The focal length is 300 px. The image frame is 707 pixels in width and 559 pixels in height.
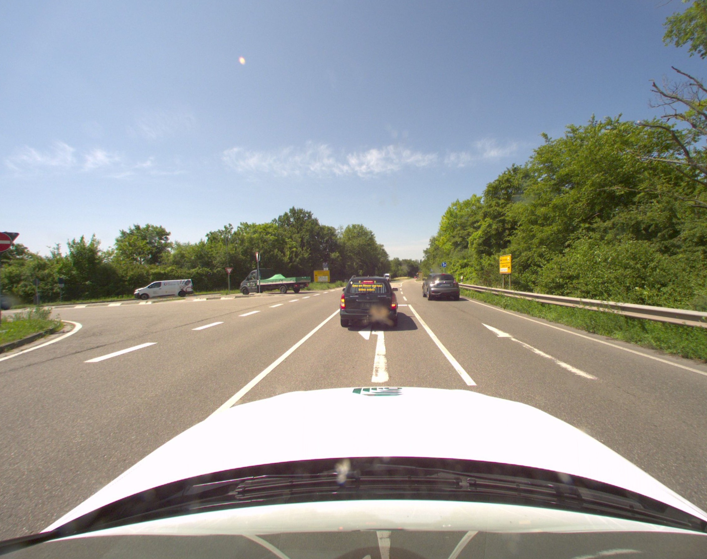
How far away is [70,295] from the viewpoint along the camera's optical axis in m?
36.7

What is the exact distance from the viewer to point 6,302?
31021 millimetres

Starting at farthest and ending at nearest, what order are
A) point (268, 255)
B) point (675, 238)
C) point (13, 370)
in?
point (268, 255) > point (675, 238) > point (13, 370)

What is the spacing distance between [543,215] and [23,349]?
19.1 meters

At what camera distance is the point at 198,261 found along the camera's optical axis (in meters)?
42.3

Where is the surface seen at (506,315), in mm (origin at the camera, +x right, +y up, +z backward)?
(5520, -1277, -10594)

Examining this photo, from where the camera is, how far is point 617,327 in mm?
6457

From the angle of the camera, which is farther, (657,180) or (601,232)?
(601,232)

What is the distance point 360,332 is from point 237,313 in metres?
6.72

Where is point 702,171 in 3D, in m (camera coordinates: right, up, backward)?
(11.53, 3.50, -9.20)

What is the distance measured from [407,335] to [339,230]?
7023 centimetres

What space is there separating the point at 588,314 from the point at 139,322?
13992 mm

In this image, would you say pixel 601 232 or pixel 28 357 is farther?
pixel 601 232

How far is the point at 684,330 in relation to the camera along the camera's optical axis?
531 cm

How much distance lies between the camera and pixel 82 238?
36202 millimetres

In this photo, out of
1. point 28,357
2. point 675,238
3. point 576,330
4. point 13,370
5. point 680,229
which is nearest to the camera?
point 13,370

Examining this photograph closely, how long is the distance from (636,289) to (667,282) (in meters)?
1.48

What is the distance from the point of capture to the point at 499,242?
82.0 ft

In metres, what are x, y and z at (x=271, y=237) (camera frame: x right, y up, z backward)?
(-13.49, 7.03, -51.82)

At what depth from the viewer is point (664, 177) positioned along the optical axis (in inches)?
409

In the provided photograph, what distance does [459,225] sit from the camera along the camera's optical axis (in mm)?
40154

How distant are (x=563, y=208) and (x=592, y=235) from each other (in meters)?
2.74

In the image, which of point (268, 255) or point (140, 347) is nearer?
point (140, 347)
